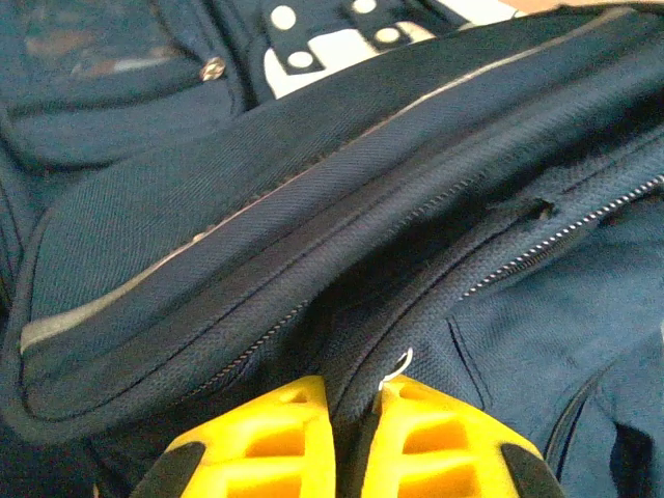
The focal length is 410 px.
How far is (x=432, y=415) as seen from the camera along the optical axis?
0.07m

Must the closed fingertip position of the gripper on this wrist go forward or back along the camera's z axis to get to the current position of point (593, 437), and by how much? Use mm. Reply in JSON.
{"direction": "forward", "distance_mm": 62}

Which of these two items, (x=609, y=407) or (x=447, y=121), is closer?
(x=447, y=121)

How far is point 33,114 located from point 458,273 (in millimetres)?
206

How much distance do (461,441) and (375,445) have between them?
15mm

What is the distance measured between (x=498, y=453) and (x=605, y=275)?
90 mm

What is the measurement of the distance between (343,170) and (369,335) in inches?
1.59

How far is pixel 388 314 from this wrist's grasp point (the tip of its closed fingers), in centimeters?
2.7

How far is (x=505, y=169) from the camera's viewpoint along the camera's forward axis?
0.09 m

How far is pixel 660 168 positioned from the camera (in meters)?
0.08

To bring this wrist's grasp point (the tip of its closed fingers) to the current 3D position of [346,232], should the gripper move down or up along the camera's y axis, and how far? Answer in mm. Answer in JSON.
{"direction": "up", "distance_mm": 38}

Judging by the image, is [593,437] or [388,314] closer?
[388,314]

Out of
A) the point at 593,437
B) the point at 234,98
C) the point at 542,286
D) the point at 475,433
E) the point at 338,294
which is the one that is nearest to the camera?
the point at 475,433

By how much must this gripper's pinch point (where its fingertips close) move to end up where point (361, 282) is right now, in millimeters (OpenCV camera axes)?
(6, -27, 1)

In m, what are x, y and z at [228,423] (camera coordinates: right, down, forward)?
(-0.017, 0.030, 0.070)

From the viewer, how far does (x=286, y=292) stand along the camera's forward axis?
8.5 centimetres

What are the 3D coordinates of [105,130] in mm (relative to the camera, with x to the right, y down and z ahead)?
(-105, -57, 190)

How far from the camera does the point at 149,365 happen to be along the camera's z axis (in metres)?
0.09

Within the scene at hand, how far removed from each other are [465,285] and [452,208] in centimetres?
2.0

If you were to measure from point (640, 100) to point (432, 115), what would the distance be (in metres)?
0.04

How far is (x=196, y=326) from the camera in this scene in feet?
0.29

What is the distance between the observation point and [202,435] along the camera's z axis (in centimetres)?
6.7

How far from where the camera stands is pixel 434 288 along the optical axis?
0.260 ft

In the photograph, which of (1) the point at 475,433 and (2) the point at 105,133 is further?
(2) the point at 105,133

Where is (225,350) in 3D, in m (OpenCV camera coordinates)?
(-0.022, 0.021, 0.086)

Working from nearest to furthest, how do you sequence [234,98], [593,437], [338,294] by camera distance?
[338,294], [593,437], [234,98]

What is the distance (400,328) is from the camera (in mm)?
79
